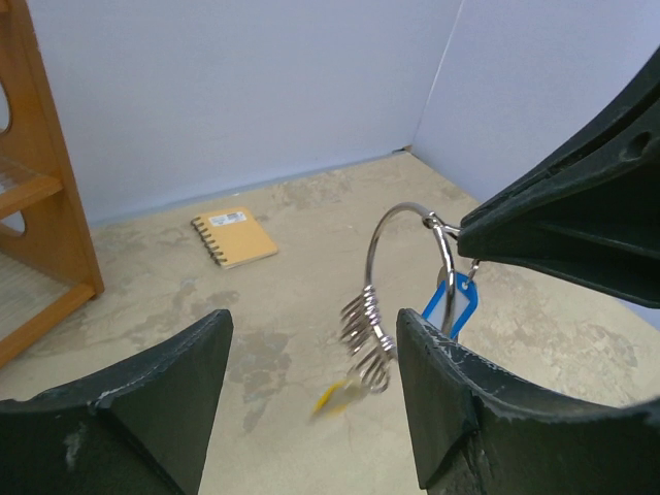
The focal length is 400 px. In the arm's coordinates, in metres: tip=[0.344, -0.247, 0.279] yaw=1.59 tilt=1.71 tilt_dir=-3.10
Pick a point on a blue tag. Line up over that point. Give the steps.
Blue tag: pixel (466, 289)
Spot straight below the gripper: below the image
Offset right in the image ≈ 0.075 m
Offset up in the image ≈ 0.040 m
Image right, in the arm's axes = (cos(yaw), sin(yaw)) = (cos(1.59), sin(1.59)) = (-0.019, 1.000)
Image up, in the arm's axes = (-sin(yaw), cos(yaw)) = (-1.000, -0.019)
Move = offset right * image right + offset up * image up = 0.075 * (-0.019, 1.000) + 0.040 * (-1.000, -0.019) = (-0.041, 0.074) m
Goal = tip + move = (0.344, -0.247) + (-0.041, 0.074) = (0.303, -0.173) m
Distance to move = sqrt((-0.041)^2 + 0.074^2) = 0.085 m
Lined up before moving (within 0.02 m)? 0.085 >= 0.02, so no
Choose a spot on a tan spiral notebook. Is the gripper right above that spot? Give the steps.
Tan spiral notebook: pixel (234, 239)
Spot straight below the gripper: below the image
Offset right in the image ≈ -0.085 m
Offset up in the image ≈ 0.328 m
Image right, in the arm's axes = (cos(yaw), sin(yaw)) = (cos(1.59), sin(1.59)) = (-0.019, 1.000)
Image up, in the arm's axes = (-sin(yaw), cos(yaw)) = (-1.000, -0.019)
Move = offset right * image right + offset up * image up = -0.085 * (-0.019, 1.000) + 0.328 * (-1.000, -0.019) = (-0.326, -0.091) m
Goal = tip + move = (0.344, -0.247) + (-0.326, -0.091) = (0.018, -0.338) m
Distance to move = sqrt((-0.326)^2 + (-0.091)^2) = 0.338 m
Lined up (within 0.02 m)? 0.338 >= 0.02, so no
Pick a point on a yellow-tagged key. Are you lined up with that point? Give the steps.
Yellow-tagged key: pixel (349, 391)
Spot straight below the gripper: below the image
Offset right in the image ≈ 0.070 m
Offset up in the image ≈ 0.131 m
Image right, in the arm's axes = (cos(yaw), sin(yaw)) = (cos(1.59), sin(1.59)) = (-0.019, 1.000)
Image up, in the arm's axes = (-sin(yaw), cos(yaw)) = (-1.000, -0.019)
Move = offset right * image right + offset up * image up = 0.070 * (-0.019, 1.000) + 0.131 * (-1.000, -0.019) = (-0.132, 0.068) m
Goal = tip + move = (0.344, -0.247) + (-0.132, 0.068) = (0.212, -0.179) m
Distance to move = sqrt((-0.132)^2 + 0.068^2) = 0.148 m
Lined up (within 0.02 m)? 0.148 >= 0.02, so no
